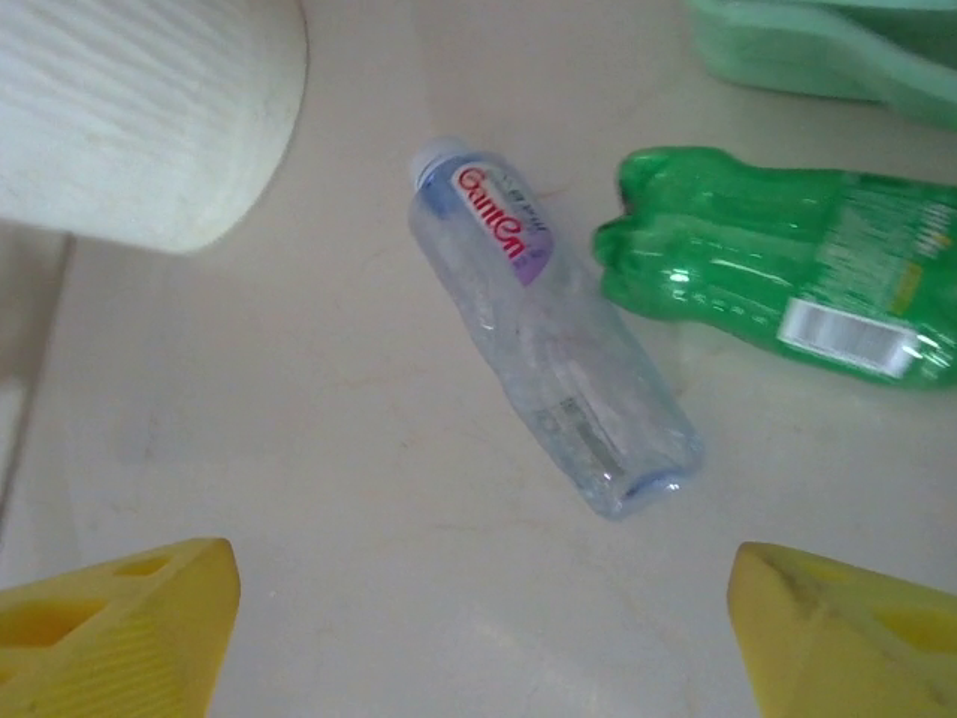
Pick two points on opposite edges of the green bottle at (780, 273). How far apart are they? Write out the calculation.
Real size ≈ 5.4 cm
Edges: (769, 348), (797, 170)
Size in the image = √((797 − 769)² + (348 − 170)²) = 180 px
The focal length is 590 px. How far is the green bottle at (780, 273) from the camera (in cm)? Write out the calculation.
Depth = focal length × real size ÷ size in the image = 590 × 5.4 ÷ 180 = 17.7 cm
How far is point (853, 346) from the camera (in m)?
0.17
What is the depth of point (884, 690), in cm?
6.1
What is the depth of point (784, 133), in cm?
22.7
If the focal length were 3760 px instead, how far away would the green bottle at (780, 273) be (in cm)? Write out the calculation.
Depth = focal length × real size ÷ size in the image = 3760 × 5.4 ÷ 180 = 112.8 cm
